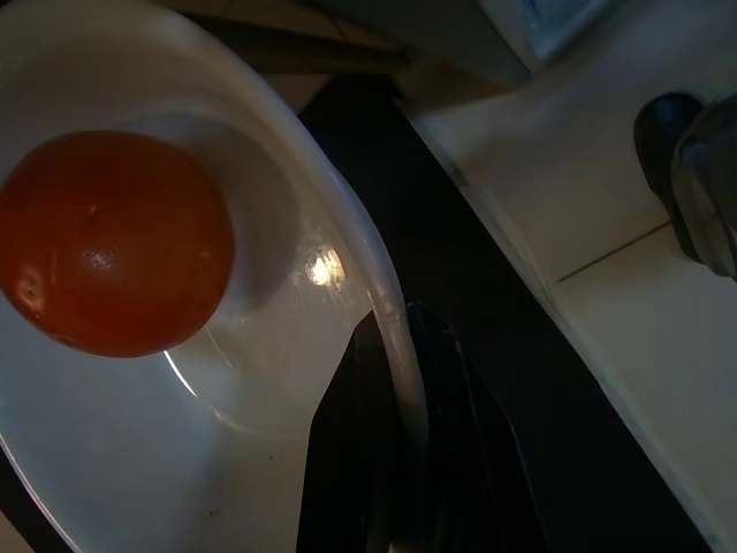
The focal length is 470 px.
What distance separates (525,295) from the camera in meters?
0.651

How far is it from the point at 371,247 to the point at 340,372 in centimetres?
2.2

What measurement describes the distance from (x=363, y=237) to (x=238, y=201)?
2.43 inches

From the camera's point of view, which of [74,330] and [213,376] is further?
[213,376]

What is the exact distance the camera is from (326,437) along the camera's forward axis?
0.227 feet

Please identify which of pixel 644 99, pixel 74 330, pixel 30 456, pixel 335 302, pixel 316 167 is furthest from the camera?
pixel 644 99

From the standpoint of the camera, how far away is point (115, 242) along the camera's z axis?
0.303ft

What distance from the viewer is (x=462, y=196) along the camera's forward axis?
652 mm

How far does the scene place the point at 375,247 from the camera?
0.069 meters

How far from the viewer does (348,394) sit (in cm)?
7.3

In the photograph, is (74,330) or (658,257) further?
(658,257)

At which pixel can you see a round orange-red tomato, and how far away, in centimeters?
(109, 243), 9.2 centimeters

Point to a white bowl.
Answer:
(346, 230)

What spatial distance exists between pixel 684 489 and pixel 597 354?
0.218 meters

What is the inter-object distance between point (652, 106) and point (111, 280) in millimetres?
606

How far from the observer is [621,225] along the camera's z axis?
1.939 ft

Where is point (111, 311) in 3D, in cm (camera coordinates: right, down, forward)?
(-5.3, 0.7, 9.5)

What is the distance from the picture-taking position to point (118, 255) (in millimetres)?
93

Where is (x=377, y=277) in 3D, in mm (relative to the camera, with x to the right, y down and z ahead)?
(1, 0, 70)
